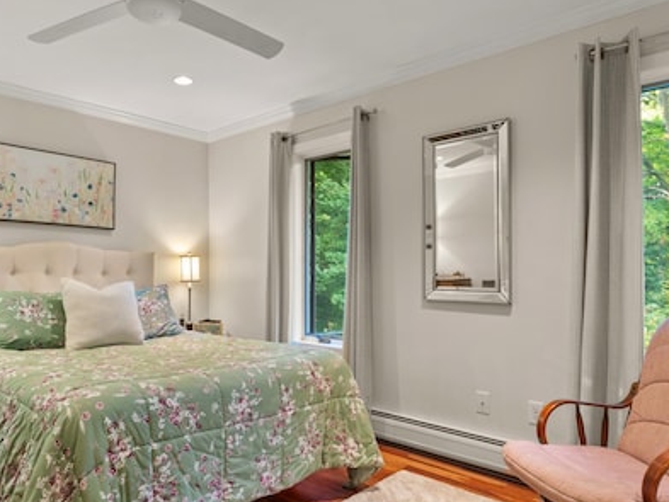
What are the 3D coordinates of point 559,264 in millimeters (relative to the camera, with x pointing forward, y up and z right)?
(2947, -79, 1177)

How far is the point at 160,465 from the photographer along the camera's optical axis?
5.91ft

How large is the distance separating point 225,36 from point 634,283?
2212 mm

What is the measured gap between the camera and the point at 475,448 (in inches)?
125

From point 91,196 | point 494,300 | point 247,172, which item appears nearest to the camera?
point 494,300

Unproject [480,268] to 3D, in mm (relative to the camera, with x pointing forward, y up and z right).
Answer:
(3221, -107, 852)

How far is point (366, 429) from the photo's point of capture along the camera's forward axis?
270 cm

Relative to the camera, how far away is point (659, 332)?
2.42m

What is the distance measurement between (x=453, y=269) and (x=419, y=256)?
0.82 ft

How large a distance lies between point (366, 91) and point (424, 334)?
1.74 meters

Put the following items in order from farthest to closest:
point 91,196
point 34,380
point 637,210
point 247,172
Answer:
point 247,172 > point 91,196 > point 637,210 > point 34,380

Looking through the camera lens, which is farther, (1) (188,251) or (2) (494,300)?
(1) (188,251)

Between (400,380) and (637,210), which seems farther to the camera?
(400,380)

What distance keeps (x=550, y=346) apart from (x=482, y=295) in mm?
453

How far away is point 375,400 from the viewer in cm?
364

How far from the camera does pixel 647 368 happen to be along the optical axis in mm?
2395

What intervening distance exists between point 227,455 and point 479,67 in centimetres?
264

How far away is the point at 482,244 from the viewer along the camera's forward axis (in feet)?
10.6

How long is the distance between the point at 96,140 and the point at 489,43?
2.88m

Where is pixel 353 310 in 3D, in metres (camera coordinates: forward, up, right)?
(3.58, -0.41, 0.11)

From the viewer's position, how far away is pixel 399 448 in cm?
344

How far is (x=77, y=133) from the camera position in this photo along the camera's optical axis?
377 centimetres

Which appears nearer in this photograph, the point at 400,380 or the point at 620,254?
the point at 620,254
